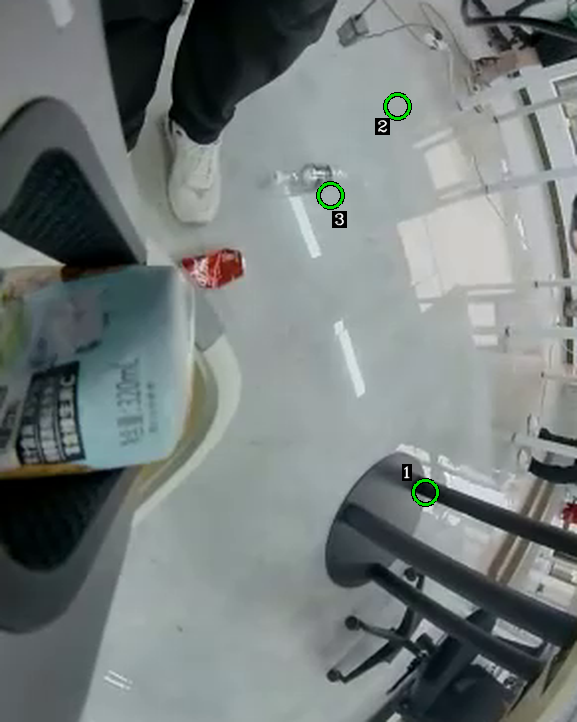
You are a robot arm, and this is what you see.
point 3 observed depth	77.6 centimetres
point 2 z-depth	92.1 centimetres
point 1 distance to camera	108.4 centimetres
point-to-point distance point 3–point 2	63.3 centimetres
